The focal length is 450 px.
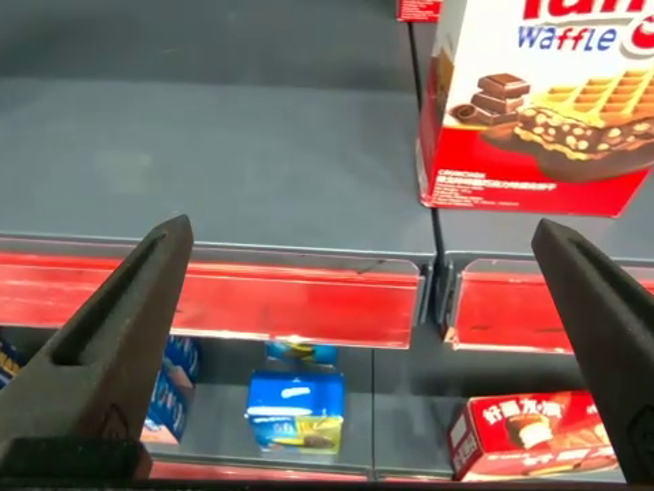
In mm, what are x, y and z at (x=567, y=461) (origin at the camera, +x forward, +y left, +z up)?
(472, -258, -232)

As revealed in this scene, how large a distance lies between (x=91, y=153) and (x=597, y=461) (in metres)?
0.569

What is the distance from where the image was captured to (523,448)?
45.7 cm

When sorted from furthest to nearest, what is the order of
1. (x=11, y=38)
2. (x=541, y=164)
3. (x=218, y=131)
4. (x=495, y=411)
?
(x=495, y=411) > (x=11, y=38) > (x=218, y=131) > (x=541, y=164)

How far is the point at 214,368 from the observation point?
646mm

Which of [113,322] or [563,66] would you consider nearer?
[113,322]

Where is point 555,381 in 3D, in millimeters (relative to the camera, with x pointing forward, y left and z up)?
(605, -313, -186)

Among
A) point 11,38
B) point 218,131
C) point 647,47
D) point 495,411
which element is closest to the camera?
point 647,47

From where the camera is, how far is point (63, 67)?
316 mm

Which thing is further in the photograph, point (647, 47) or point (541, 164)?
point (541, 164)

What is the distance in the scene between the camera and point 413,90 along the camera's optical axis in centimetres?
29.9

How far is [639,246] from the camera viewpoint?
0.220 metres

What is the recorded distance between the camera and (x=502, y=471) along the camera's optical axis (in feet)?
1.580

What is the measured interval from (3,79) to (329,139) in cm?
23.2

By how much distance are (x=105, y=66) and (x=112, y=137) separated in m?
0.082

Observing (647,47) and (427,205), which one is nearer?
(647,47)

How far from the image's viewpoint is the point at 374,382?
617 mm

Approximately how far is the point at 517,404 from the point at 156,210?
1.417 ft

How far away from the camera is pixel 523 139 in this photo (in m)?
0.198

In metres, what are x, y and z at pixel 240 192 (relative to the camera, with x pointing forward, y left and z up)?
(0.243, 0.047, 0.029)

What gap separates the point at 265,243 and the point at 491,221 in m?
0.116

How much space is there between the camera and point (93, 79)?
1.008 ft

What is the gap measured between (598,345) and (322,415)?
431 millimetres
